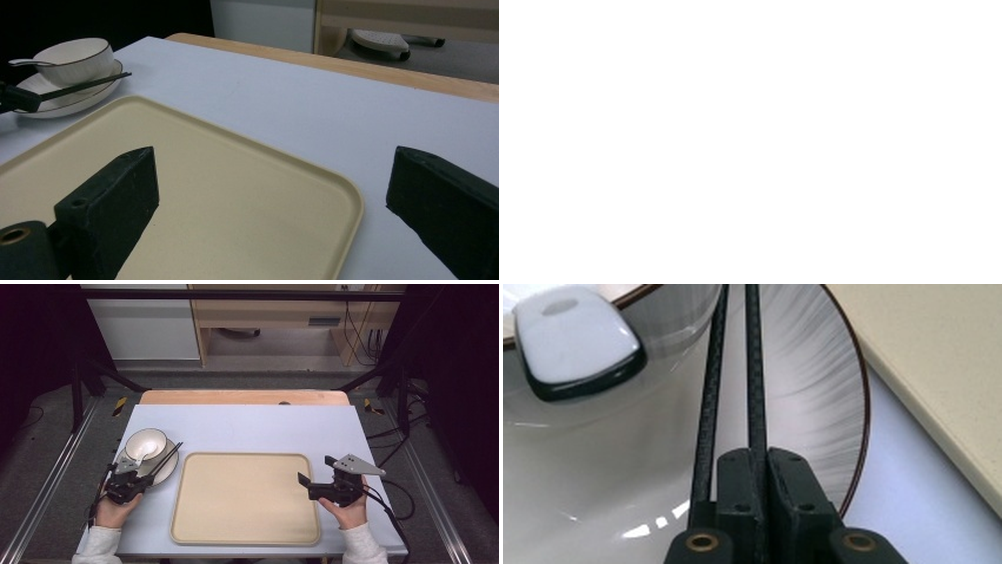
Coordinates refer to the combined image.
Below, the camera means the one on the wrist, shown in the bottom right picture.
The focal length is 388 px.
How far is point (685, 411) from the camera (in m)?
0.15
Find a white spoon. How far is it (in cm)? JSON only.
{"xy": [573, 343], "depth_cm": 5.8}
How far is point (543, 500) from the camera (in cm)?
13.2
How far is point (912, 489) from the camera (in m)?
0.14
